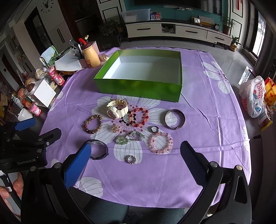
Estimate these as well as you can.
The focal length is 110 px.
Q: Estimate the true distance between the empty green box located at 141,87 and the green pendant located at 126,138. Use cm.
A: 14.8 centimetres
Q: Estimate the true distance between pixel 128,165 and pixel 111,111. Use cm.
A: 14.9 centimetres
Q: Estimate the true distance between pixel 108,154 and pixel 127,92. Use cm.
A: 19.6 centimetres
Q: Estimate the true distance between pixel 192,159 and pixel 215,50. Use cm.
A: 213.9 centimetres
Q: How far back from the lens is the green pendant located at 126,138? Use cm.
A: 27.2 centimetres
